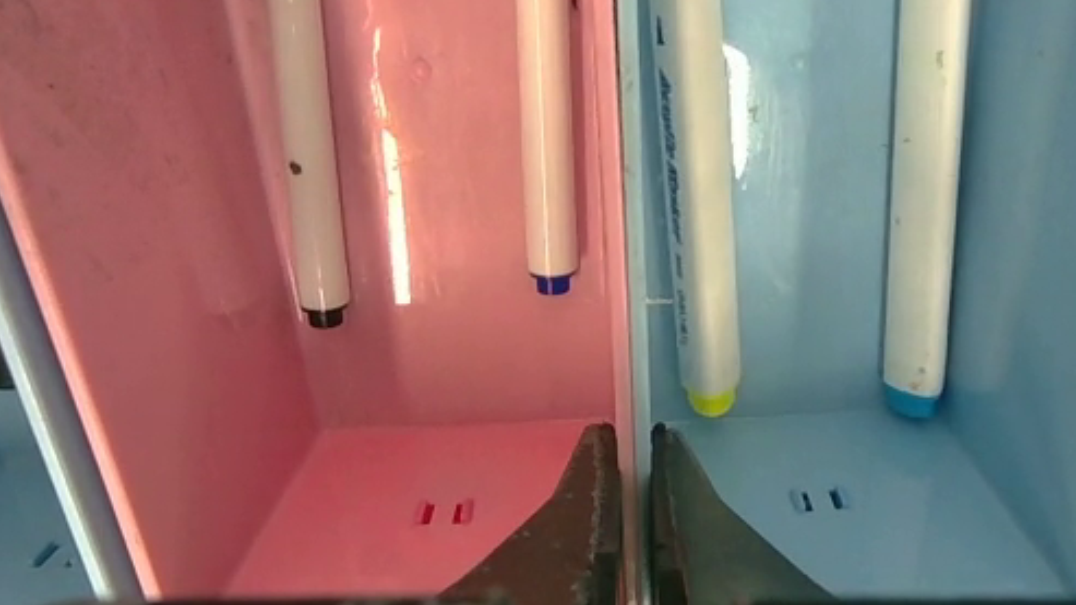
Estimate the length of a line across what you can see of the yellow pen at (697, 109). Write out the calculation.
Actual size ≈ 1.4 cm
Edges: (659, 112), (729, 107)
Size in pixels = √((729 − 659)² + (112 − 107)²) = 70 px
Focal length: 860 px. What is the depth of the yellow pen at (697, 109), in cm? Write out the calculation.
Distance from the camera = focal length × actual size / size in pixels = 860 × 1.4 / 70 = 17.2 cm
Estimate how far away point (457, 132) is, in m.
0.17
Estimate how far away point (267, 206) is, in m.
0.17
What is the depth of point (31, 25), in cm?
10.8
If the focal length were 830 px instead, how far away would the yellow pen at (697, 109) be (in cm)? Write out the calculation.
Distance from the camera = focal length × actual size / size in pixels = 830 × 1.4 / 70 = 16.6 cm
